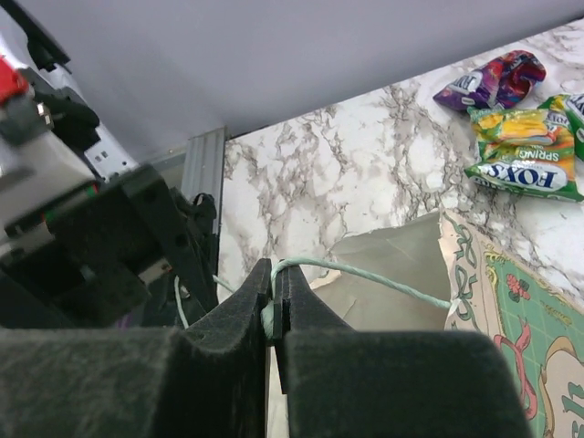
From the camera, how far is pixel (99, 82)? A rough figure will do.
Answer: 66 cm
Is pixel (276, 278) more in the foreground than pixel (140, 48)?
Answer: Yes
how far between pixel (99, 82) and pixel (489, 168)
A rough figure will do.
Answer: 67 cm
